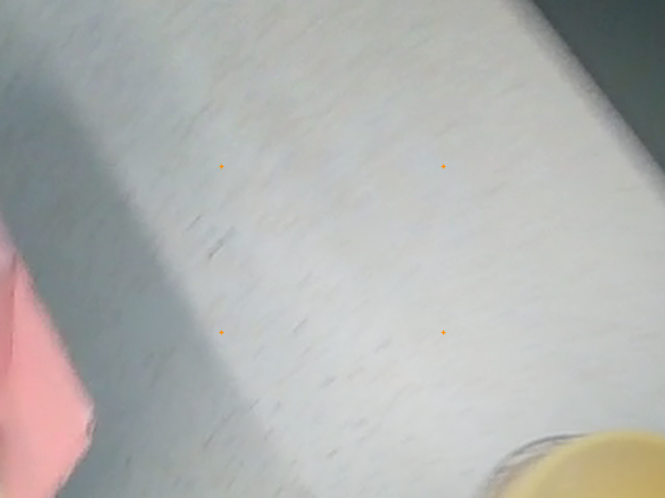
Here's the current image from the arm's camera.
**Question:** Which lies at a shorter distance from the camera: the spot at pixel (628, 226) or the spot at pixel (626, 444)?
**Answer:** That would be the spot at pixel (626, 444).

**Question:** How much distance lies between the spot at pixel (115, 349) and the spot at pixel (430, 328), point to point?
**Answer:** ~14 centimetres

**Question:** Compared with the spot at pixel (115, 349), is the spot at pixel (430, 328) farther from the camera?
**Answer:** yes

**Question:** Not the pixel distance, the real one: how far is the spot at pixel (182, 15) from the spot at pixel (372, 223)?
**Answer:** Approximately 13 centimetres.

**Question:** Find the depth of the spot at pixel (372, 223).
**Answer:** It's roughly 37 centimetres from the lens.

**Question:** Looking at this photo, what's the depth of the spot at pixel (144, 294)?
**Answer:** 30 centimetres or so.

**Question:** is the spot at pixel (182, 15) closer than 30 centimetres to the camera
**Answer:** no

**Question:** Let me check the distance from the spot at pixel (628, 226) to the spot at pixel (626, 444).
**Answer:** That's roughly 20 centimetres.

